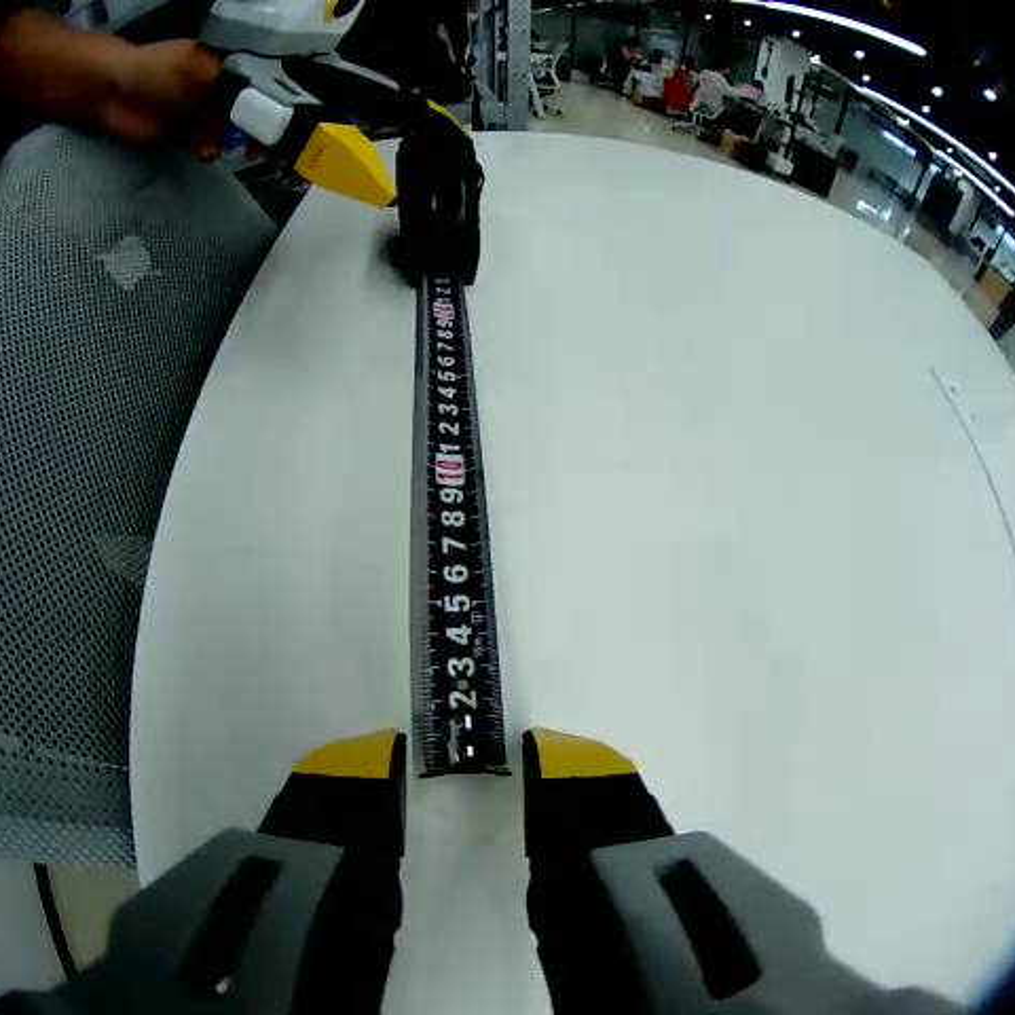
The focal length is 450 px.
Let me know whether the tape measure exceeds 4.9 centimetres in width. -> No.
